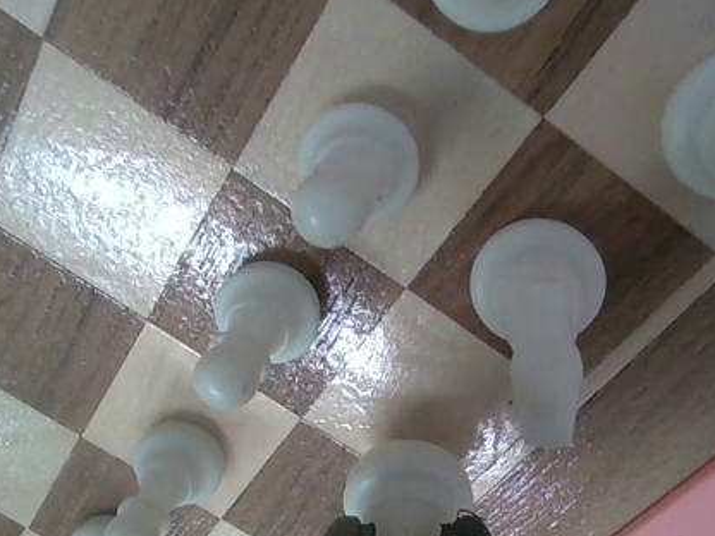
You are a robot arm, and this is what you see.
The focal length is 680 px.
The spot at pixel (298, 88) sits nine centimetres from the camera.
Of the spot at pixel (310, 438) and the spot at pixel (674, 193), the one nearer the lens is the spot at pixel (674, 193).
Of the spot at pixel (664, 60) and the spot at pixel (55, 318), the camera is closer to the spot at pixel (664, 60).
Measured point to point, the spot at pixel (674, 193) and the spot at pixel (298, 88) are five centimetres apart.
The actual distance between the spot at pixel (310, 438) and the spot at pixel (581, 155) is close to six centimetres.
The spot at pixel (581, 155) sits nine centimetres from the camera.
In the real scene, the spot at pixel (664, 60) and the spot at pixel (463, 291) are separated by four centimetres, point to point.
